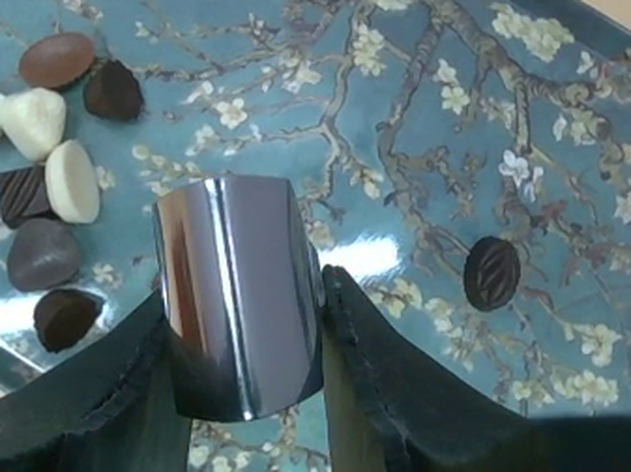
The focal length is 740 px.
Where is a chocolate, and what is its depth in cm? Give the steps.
Pixel: (44, 255)
Edge pixels: (8, 255), (81, 255)
Size in pixels = 81 - 8 = 73 px
Real size ~ 3.2 cm
Distance = focal length * real size / size in pixels = 740 * 3.2 / 73 = 32.4 cm
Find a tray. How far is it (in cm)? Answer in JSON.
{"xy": [313, 30], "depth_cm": 38.0}
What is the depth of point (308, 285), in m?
0.127
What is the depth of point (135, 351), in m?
0.100
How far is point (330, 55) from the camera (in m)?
0.378
